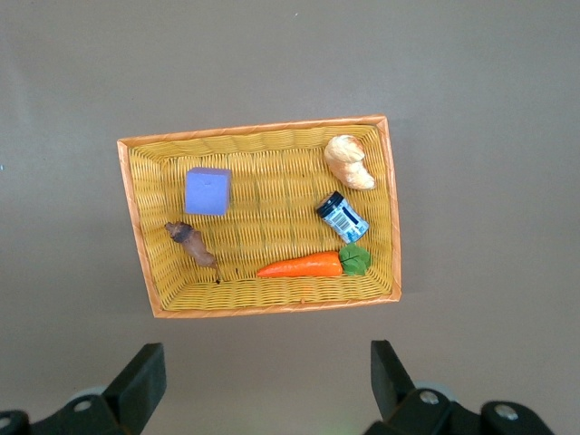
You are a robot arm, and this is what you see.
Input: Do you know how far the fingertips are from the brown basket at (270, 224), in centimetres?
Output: 42.2 cm
